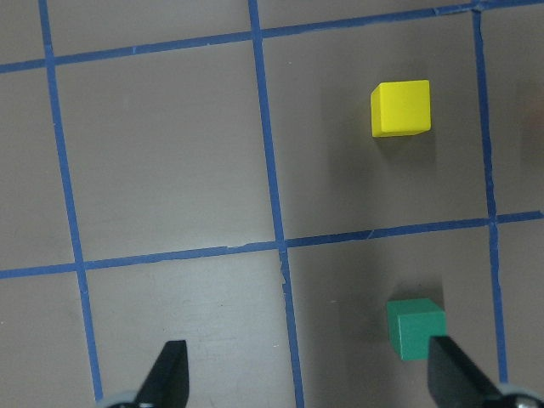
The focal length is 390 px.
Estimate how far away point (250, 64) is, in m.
0.443
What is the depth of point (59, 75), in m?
0.451
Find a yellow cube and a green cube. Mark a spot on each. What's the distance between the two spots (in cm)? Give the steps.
Yellow cube: at (401, 104), depth ≈ 39.3 cm
Green cube: at (414, 319), depth ≈ 40.8 cm
Gap across the image ≈ 21.9 cm
Depth gap = 40.8 - 39.3 = 1.5 cm
Distance = √(gap across the image² + depth gap²) = √(21.9² + 1.5²) = 22.0 cm
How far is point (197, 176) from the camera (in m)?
0.454
